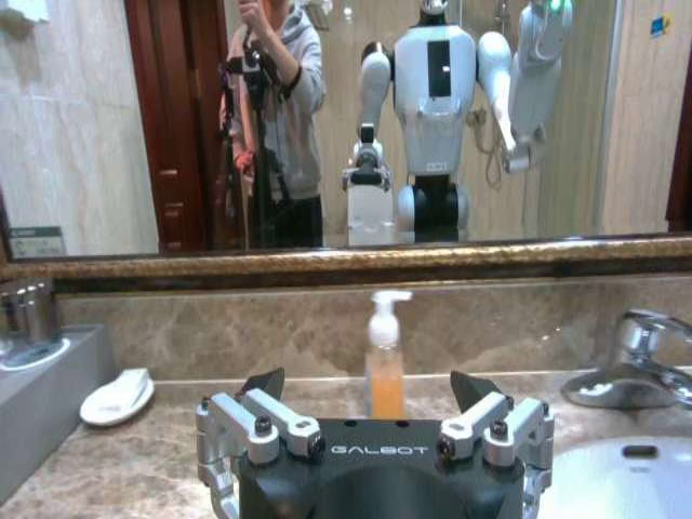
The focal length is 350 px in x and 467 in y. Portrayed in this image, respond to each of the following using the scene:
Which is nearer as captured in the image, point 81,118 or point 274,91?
point 81,118

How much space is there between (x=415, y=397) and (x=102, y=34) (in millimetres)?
926

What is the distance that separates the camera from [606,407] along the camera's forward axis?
42.3 centimetres

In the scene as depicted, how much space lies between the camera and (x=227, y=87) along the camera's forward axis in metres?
1.212

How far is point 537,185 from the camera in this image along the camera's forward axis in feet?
7.234

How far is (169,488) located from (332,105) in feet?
7.195

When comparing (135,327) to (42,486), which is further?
(135,327)

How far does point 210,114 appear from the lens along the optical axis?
59.73 inches

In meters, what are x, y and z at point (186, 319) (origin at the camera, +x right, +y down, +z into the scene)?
(-0.235, 0.060, 0.498)

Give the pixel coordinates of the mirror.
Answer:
[109,130]

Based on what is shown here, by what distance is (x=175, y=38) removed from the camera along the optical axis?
1.415 metres

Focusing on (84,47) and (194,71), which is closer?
(84,47)

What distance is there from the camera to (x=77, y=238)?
725 mm

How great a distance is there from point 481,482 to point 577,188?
2.243 m

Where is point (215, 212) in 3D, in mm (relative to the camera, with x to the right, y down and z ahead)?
(-612, -178, 1584)

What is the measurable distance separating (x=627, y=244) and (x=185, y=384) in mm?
633

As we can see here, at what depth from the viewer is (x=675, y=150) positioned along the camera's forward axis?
1403 millimetres

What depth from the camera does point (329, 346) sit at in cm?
49.5
